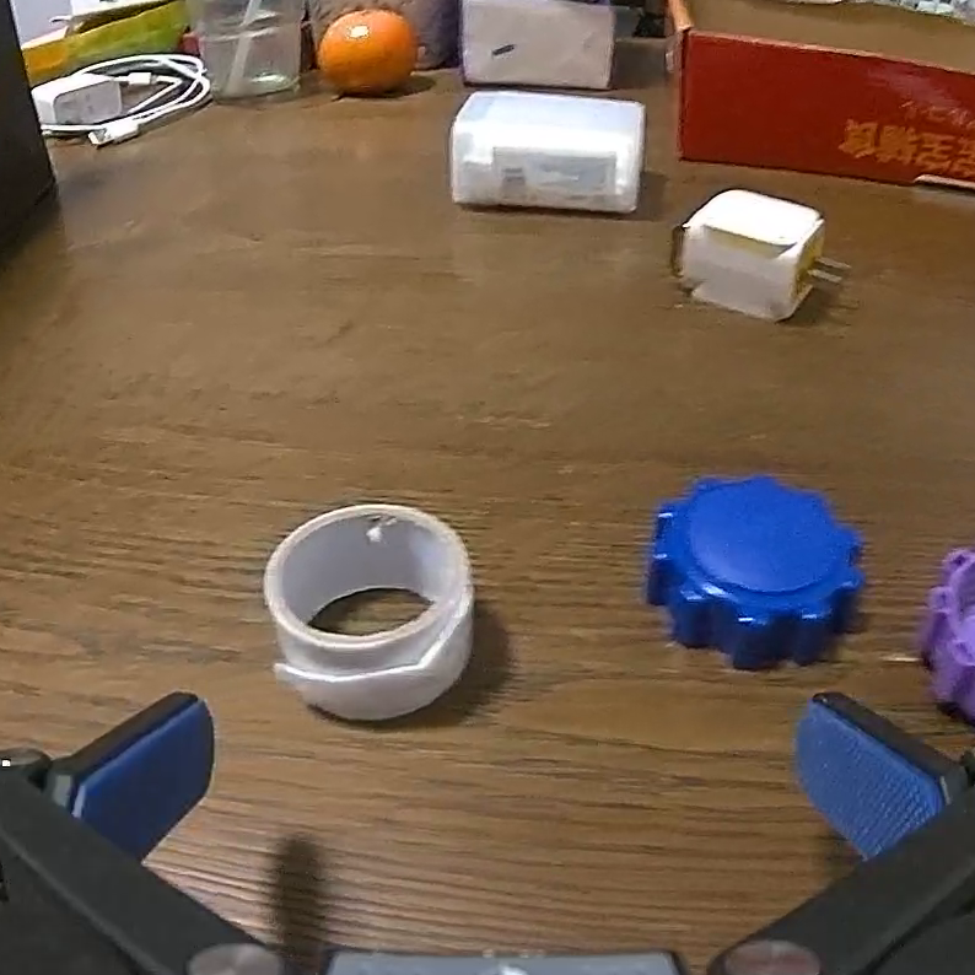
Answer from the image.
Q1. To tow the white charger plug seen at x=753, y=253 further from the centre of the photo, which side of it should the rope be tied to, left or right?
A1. Right.

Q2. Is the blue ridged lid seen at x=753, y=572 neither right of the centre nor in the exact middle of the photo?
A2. No.

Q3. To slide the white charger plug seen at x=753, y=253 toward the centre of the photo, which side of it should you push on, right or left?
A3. Right.

